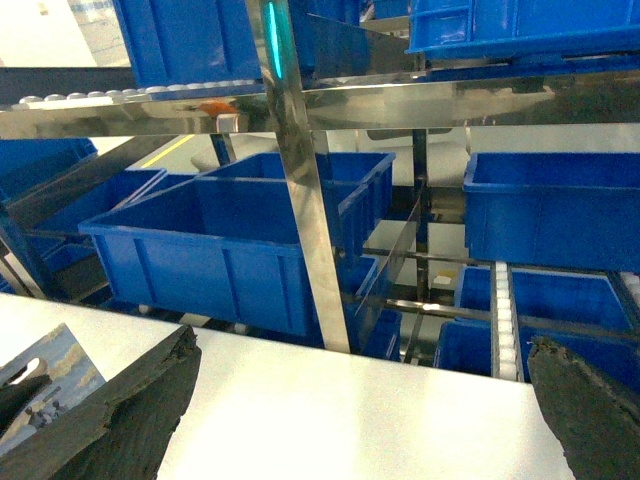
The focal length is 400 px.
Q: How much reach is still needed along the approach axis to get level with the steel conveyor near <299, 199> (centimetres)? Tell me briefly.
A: 30.6 cm forward.
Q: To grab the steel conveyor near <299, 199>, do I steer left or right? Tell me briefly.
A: The steel conveyor near <299, 199>? left.
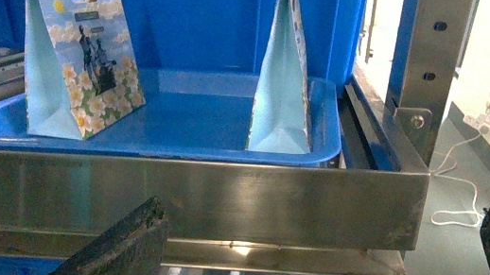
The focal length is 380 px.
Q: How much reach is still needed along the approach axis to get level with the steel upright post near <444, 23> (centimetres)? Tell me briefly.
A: 27.3 cm forward.
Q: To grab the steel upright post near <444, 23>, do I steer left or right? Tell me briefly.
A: The steel upright post near <444, 23>? right.
